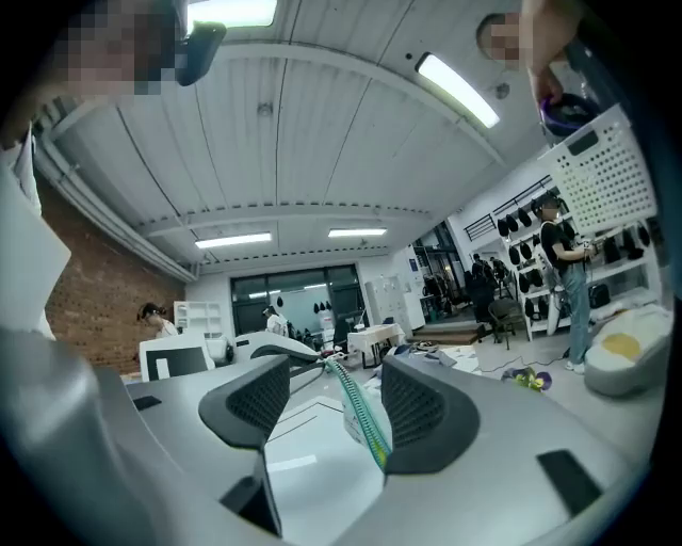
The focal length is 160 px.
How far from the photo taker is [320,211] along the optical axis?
8.160ft

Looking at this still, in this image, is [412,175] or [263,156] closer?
[263,156]

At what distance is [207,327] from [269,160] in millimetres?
3344

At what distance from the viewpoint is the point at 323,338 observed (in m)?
3.64

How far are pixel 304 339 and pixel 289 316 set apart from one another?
28.43 inches

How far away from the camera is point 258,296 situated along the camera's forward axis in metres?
3.96

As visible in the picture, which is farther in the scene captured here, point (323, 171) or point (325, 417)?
point (323, 171)

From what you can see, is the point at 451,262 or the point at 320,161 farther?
the point at 451,262

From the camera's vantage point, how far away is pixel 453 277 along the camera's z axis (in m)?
5.63

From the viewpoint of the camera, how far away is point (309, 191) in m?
2.18

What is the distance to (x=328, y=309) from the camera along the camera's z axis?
169.10 inches

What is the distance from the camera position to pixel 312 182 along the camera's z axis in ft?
6.66

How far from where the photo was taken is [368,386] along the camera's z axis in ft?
2.90

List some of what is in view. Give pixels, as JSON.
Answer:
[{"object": "teal zipper", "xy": [357, 421]}]

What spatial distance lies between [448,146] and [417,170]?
1.880 feet

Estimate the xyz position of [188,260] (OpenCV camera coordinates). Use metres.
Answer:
(-3.497, -0.381, 2.948)

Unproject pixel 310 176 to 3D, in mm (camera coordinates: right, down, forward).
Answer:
(-355, -1336, 1915)

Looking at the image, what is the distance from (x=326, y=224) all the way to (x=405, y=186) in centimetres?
163.7
